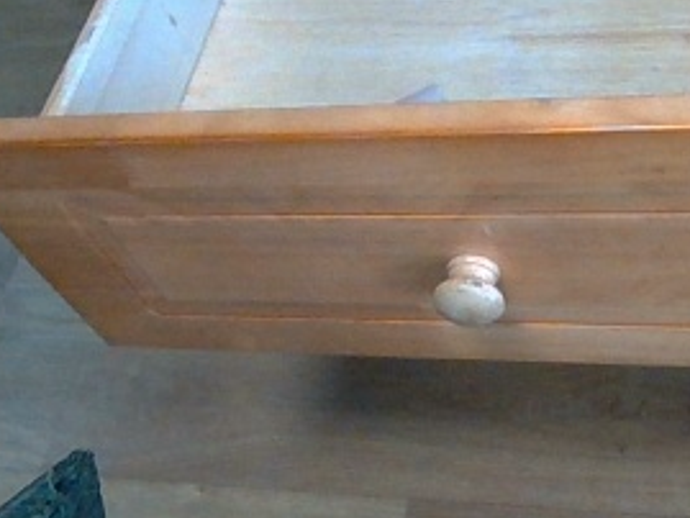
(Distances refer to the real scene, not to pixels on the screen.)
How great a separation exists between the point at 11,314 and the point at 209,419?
0.228 meters

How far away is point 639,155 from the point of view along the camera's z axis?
293 millimetres

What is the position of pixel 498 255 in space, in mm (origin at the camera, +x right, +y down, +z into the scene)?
(53, -1, 350)

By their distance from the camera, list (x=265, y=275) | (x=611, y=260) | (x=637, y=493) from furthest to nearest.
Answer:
(x=637, y=493) → (x=265, y=275) → (x=611, y=260)

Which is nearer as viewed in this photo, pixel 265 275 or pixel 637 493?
pixel 265 275

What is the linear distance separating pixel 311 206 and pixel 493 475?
14.92 inches

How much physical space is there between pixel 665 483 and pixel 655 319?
310 millimetres

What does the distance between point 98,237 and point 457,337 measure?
144 mm

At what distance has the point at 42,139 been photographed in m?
0.350

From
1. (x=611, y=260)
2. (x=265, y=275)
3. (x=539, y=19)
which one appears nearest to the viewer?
(x=611, y=260)

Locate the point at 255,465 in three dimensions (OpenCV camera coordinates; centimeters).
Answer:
(-6.2, 14.6, 73.0)

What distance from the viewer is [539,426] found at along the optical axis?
0.681 m

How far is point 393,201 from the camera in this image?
336mm

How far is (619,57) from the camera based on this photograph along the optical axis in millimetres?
445

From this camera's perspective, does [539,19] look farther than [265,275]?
Yes

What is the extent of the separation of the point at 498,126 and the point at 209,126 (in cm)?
9.5

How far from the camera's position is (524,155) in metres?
0.304

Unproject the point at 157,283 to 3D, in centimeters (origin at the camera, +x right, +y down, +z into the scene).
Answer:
(-7.4, 1.0, 41.6)

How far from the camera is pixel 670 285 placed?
1.131 ft

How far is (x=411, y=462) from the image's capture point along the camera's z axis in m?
0.696

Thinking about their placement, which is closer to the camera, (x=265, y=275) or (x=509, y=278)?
(x=509, y=278)

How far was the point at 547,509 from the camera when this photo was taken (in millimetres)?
649

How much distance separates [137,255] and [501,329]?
14.4 centimetres
